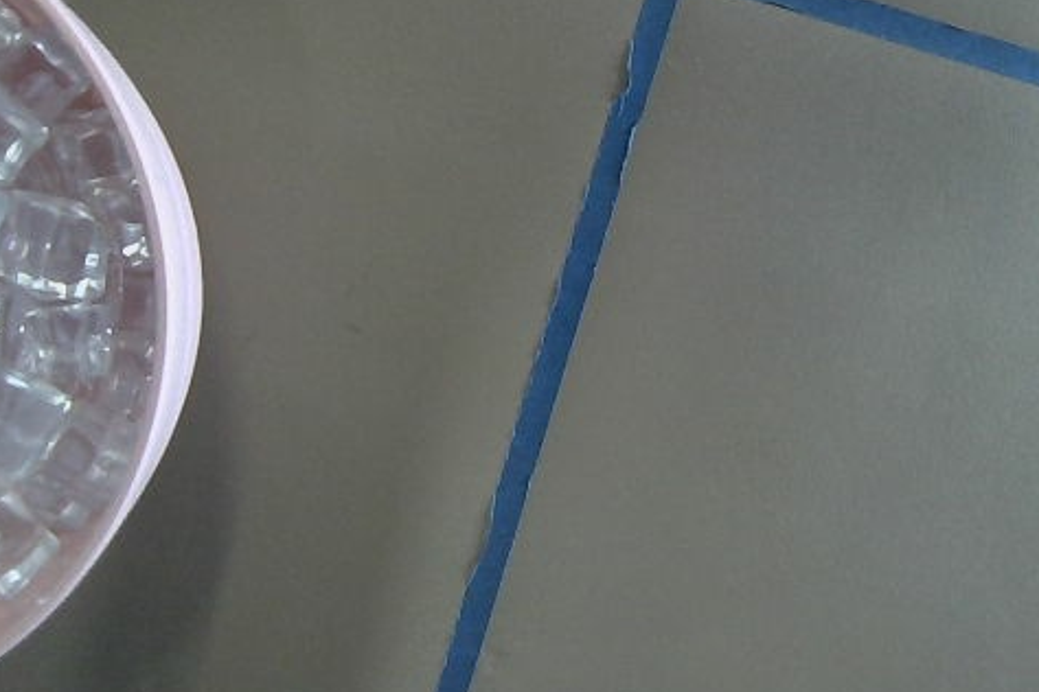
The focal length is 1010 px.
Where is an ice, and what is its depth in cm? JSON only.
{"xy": [53, 250], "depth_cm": 26.4}
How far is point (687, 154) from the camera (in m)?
0.32
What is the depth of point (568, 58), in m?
0.31
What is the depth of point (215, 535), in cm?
32.1
